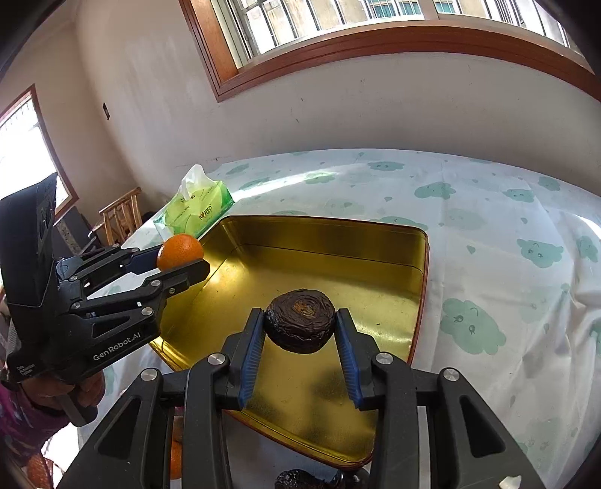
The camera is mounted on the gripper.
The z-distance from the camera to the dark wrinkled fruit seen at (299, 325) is 0.108 meters.
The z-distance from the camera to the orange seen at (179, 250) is 0.161 meters.
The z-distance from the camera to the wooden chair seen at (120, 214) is 1.043 meters.
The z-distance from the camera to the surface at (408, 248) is 0.188 meters.
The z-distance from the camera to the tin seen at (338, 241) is 0.227 meters.
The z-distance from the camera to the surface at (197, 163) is 1.082 meters.
